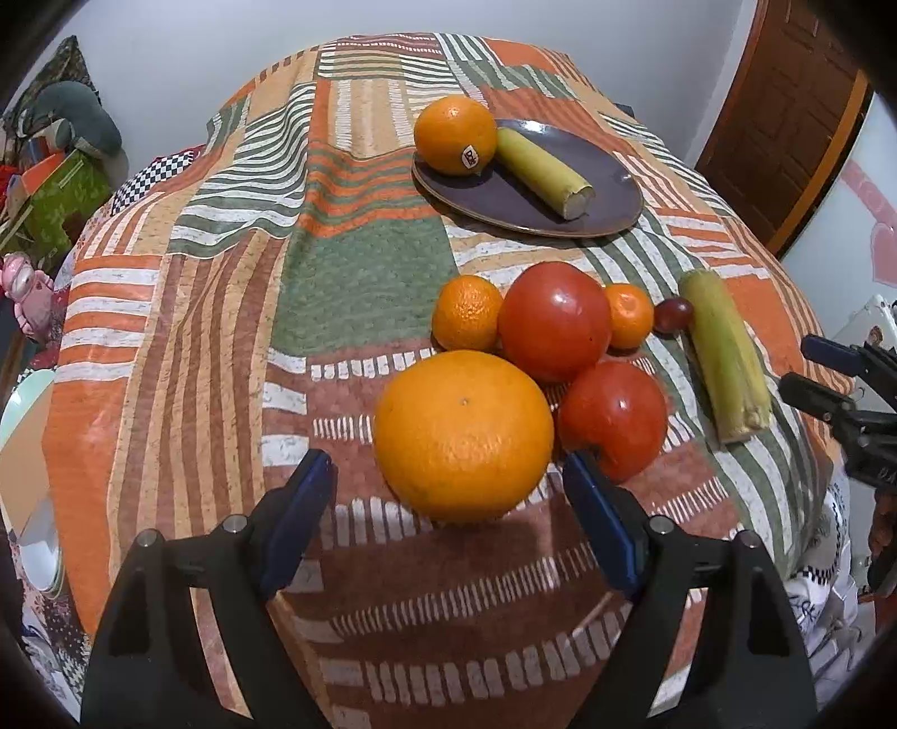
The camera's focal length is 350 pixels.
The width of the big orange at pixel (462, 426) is 2.4 inches.
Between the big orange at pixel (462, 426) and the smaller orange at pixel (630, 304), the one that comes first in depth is the big orange.
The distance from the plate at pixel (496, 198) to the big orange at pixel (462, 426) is 7.8 inches.
